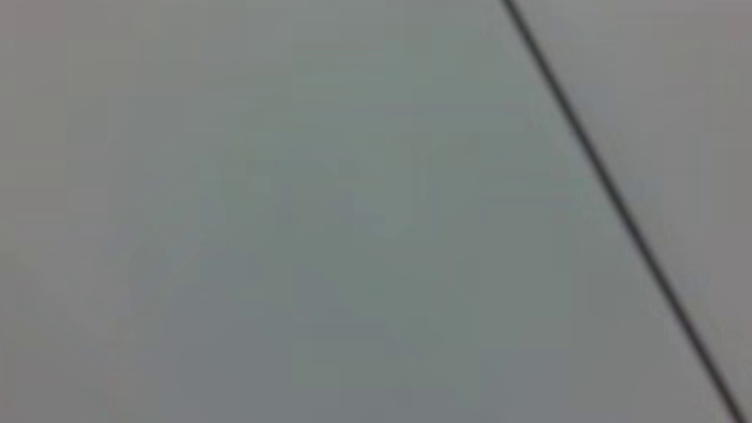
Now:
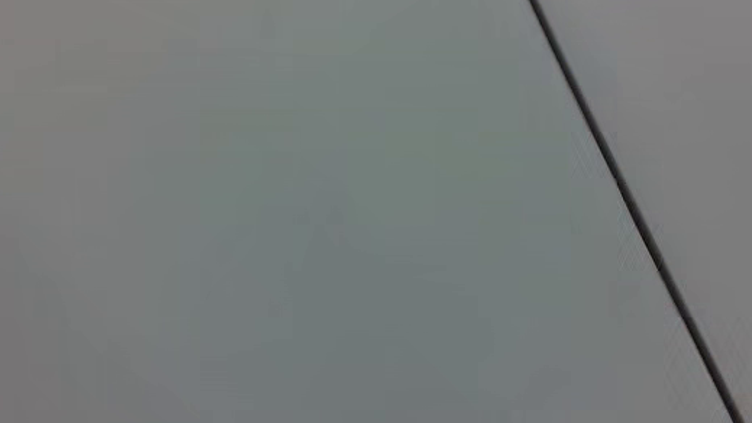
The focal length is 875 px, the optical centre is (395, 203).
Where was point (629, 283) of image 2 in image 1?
[623, 281]
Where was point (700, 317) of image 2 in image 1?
[697, 312]
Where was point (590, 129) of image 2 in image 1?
[574, 128]
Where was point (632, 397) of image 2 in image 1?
[633, 397]
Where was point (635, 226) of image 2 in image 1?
[626, 223]
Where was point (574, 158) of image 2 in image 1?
[560, 159]
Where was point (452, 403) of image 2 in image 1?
[453, 414]
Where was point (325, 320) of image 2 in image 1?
[321, 340]
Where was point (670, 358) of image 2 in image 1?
[668, 355]
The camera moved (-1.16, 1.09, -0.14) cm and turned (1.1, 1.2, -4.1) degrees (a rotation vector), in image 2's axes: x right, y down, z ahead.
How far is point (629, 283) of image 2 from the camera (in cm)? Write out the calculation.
In image 1: (623, 281)
Lens distortion: small
Without the rotation = (623, 281) rotated by (-1.1, -1.2, 4.1) degrees = (597, 313)
Disparity in x = 597 − 629 = -32 px
Pixels from centre = 597 − 395 = 202 px
Depth = (focal length × move right − pixels from centre × move ahead) / disparity = (875 × (-1.16) − 202 × (-0.14)) / (-32) = (-1015 − (-28.28)) / (-32) = -986.72 / (-32) = 30.8 cm
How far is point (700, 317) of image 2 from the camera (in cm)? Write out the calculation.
In image 1: (697, 312)
Lens distortion: small
Without the rotation = (697, 312) rotated by (-1.1, -1.2, 4.1) degrees = (668, 349)
Disparity in x = 668 − 700 = -32 px
Pixels from centre = 668 − 395 = 273 px
Depth = (focal length × move right − pixels from centre × move ahead) / disparity = (875 × (-1.16) − 273 × (-0.14)) / (-32) = (-1015 − (-38.22)) / (-32) = -976.78 / (-32) = 30.5 cm
